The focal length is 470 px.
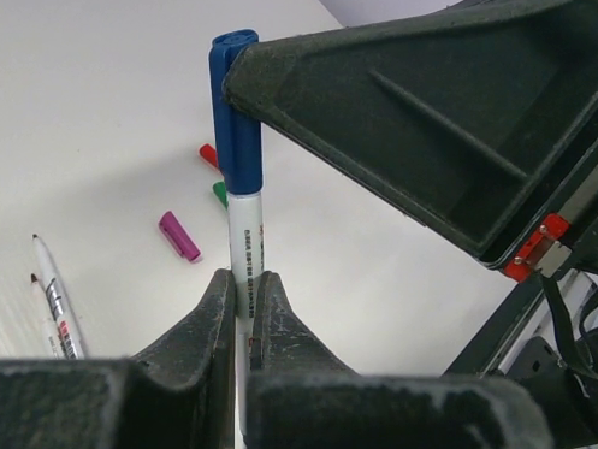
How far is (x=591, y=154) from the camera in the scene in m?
0.120

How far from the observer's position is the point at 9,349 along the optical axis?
26.3 cm

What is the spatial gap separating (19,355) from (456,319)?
38.1 centimetres

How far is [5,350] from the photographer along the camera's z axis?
261mm

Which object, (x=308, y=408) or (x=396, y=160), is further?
(x=396, y=160)

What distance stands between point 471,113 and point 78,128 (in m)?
0.338

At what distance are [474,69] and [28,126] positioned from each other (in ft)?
1.126

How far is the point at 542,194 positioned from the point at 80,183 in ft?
1.045

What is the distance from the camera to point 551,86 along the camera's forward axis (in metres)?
0.126

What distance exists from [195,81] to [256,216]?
1.259 feet

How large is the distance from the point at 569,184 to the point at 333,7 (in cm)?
70.6

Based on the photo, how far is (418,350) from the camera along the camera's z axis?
0.424 metres

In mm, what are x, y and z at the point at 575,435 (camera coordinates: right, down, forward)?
(218, 167, 380)

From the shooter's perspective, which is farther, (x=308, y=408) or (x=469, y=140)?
(x=469, y=140)

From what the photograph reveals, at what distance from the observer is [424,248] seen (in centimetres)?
50.9

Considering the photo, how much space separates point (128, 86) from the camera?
42.5cm

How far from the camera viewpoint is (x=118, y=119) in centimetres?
39.7

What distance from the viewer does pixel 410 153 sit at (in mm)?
125

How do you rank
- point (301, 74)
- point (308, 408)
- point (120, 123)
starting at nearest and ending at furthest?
point (308, 408) → point (301, 74) → point (120, 123)

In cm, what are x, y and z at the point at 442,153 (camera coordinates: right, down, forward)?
(3.8, -1.9, 12.6)

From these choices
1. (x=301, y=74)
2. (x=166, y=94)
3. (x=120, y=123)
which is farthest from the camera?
(x=166, y=94)

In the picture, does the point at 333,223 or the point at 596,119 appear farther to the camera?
the point at 333,223

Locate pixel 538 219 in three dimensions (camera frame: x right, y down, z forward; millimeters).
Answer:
(61, -1, 123)
